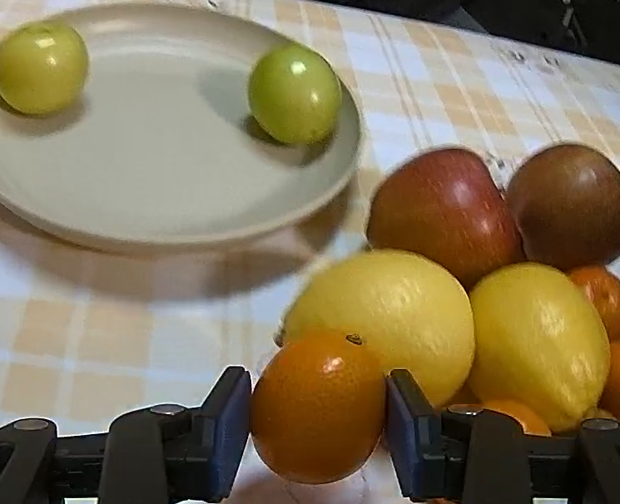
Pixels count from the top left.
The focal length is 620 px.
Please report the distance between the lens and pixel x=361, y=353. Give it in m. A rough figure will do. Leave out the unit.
0.15

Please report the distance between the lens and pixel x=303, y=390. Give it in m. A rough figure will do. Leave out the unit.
0.14

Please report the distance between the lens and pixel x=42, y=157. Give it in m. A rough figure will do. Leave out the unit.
0.26

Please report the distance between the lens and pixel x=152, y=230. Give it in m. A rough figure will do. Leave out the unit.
0.25

